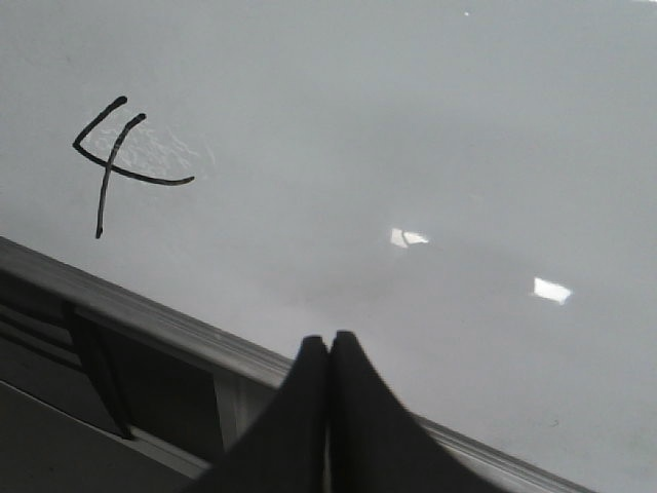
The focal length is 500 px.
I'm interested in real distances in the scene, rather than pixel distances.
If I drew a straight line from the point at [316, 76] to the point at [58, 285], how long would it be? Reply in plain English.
As the crow flies, the point at [316, 76] to the point at [58, 285] is 204 millimeters.
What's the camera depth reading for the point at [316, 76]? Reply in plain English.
The point at [316, 76] appears at a camera distance of 269 millimeters.
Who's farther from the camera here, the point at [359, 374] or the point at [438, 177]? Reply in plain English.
Of the point at [359, 374] and the point at [438, 177], the camera is farther from the point at [438, 177].
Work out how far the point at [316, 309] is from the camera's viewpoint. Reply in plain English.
The range from the camera to the point at [316, 309] is 282 millimeters.
